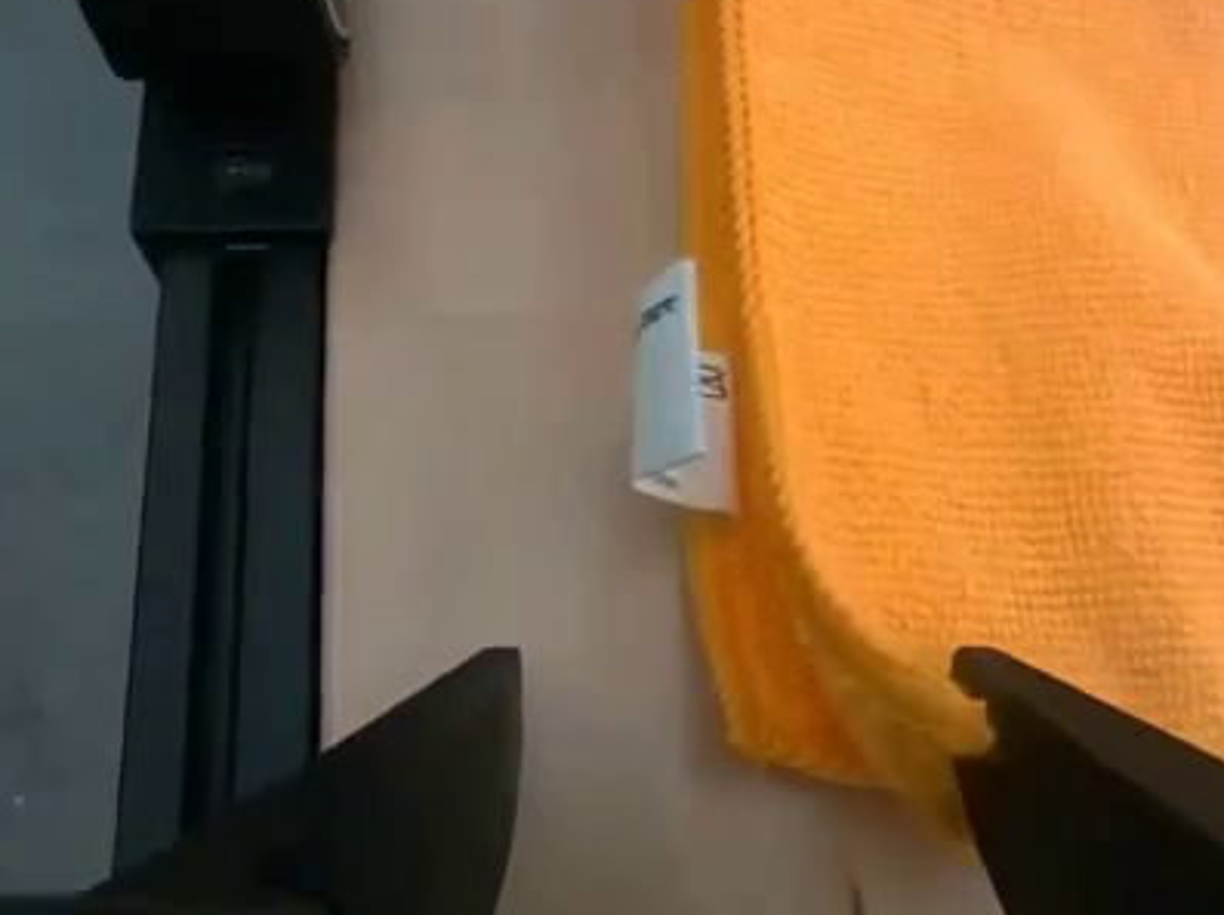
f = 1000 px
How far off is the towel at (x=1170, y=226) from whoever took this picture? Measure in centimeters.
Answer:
Around 14.3 cm
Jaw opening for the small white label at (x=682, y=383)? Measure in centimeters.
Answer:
Around 1.1 cm
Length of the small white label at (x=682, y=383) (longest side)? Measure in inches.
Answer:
Around 1.1 in
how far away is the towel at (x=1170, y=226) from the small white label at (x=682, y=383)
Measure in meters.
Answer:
Around 0.082 m
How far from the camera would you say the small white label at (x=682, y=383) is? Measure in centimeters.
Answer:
Around 11.2 cm
